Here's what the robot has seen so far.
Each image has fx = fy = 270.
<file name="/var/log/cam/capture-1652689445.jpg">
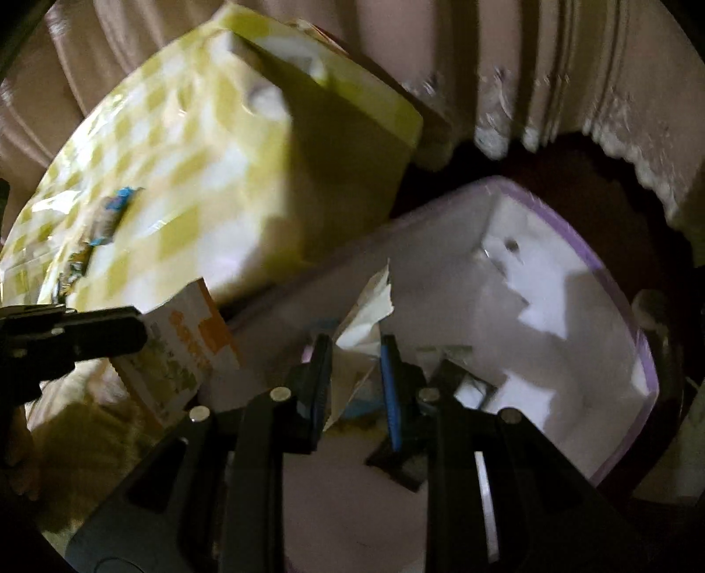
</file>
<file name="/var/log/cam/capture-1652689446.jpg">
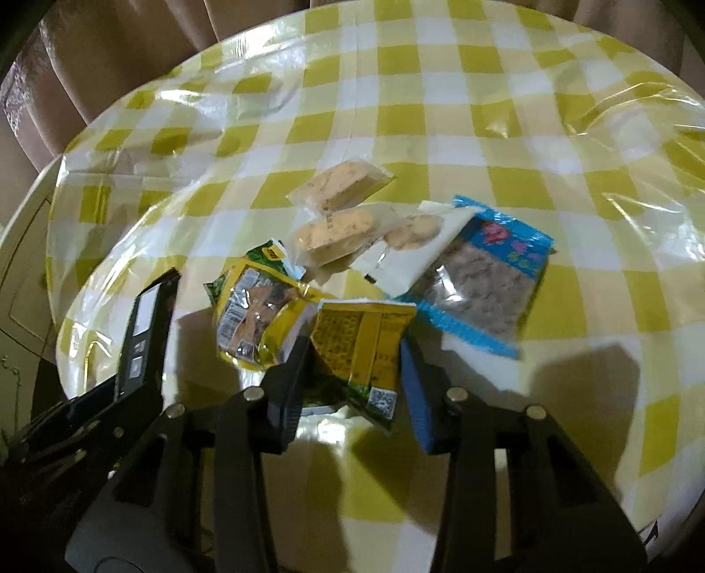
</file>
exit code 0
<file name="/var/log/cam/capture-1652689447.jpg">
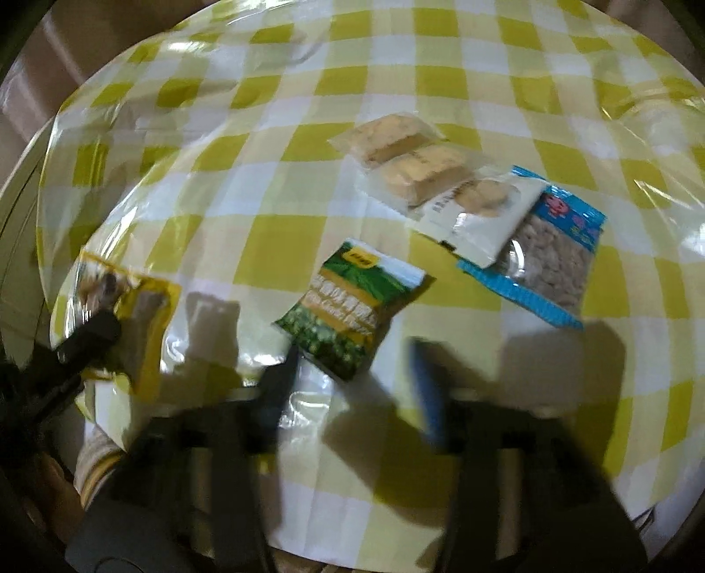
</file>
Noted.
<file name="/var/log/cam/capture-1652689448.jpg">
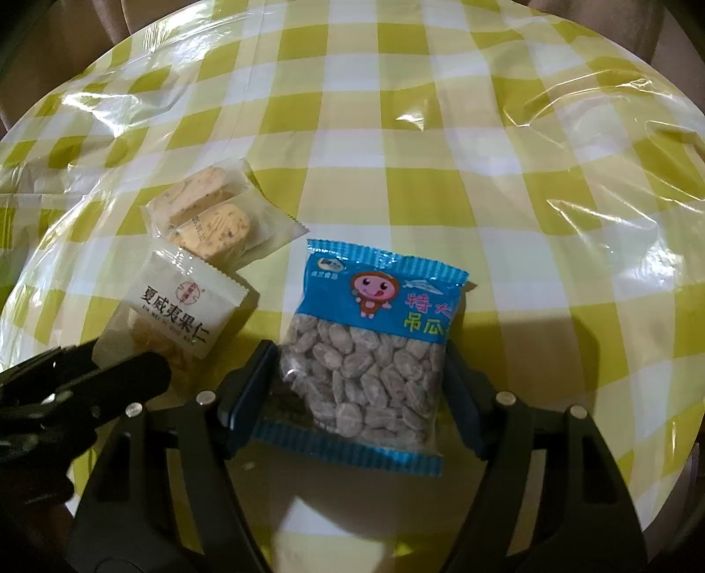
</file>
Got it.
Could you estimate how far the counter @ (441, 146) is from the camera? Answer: That's 0.199 metres.
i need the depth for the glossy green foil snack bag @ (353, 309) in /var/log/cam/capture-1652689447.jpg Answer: Estimated at 0.134 metres.
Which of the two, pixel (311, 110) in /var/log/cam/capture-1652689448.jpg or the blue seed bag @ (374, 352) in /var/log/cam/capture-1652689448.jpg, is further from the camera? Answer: I'd go with pixel (311, 110) in /var/log/cam/capture-1652689448.jpg.
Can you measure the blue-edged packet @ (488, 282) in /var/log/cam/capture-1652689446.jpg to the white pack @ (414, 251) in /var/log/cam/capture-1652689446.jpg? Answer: I get 0.048 metres.
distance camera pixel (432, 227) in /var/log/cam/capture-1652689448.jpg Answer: Its depth is about 0.159 metres.
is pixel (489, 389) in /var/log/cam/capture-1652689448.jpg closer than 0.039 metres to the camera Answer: No
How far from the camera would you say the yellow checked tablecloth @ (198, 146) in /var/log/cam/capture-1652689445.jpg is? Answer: I'd estimate 0.290 metres.
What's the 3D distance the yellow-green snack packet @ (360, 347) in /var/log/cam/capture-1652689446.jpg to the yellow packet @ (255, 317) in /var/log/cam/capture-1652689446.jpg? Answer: Somewhere around 0.083 metres.
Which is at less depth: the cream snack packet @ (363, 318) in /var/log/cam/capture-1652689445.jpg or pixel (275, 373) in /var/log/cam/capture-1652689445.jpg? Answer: The cream snack packet @ (363, 318) in /var/log/cam/capture-1652689445.jpg.
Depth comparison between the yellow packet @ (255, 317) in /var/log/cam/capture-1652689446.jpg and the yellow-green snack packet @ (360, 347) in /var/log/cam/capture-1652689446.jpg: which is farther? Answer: I think the yellow packet.
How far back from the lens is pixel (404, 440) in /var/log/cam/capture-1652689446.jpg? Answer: Somewhere near 0.123 metres.
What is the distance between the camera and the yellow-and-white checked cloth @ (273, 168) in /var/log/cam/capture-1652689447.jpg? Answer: It's about 0.212 metres away.
